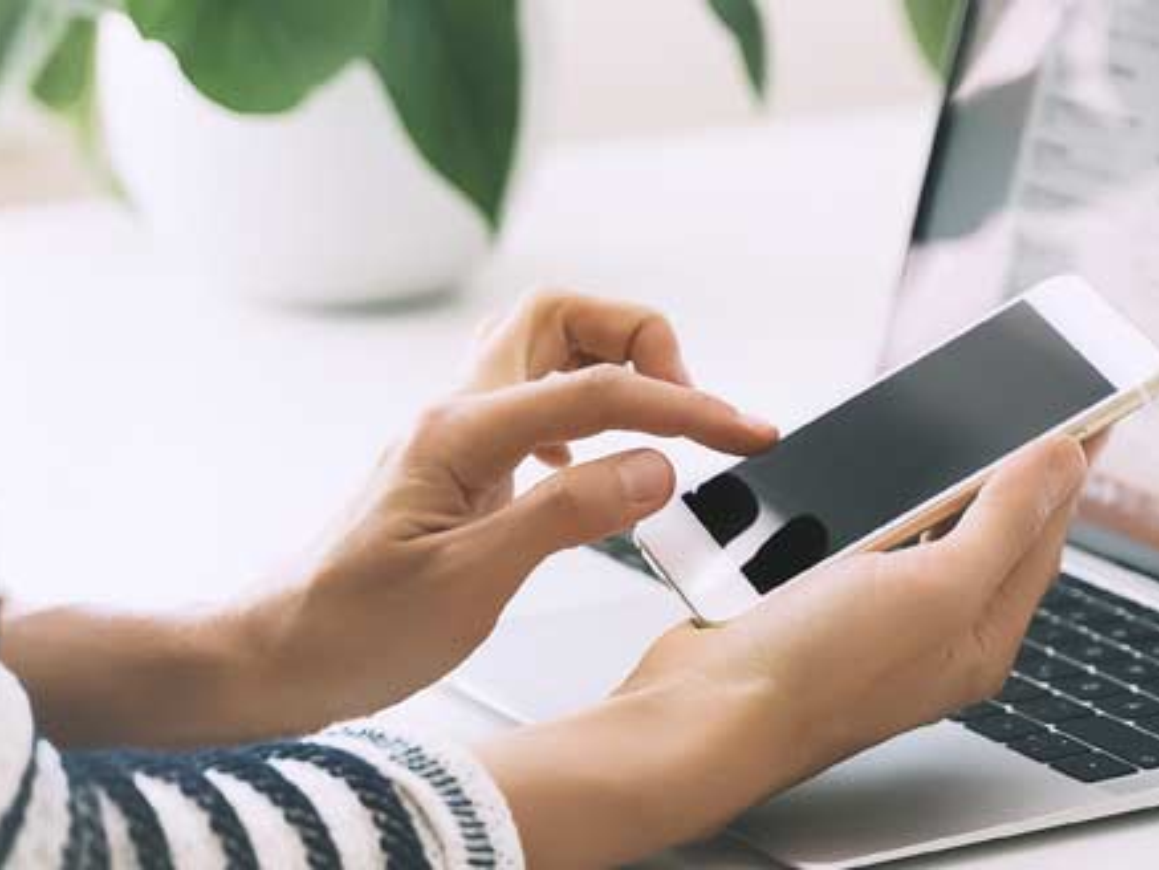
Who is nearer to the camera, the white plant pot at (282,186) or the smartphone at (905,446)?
The smartphone.
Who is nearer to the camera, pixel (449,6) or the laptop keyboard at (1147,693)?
The laptop keyboard at (1147,693).
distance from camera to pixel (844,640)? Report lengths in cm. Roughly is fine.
~100 centimetres.
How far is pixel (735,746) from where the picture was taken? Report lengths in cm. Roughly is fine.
~99 centimetres.
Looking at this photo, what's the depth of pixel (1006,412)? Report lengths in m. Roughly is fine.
~1.08 metres.
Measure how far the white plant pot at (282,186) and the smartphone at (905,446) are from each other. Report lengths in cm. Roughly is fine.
~44 centimetres.
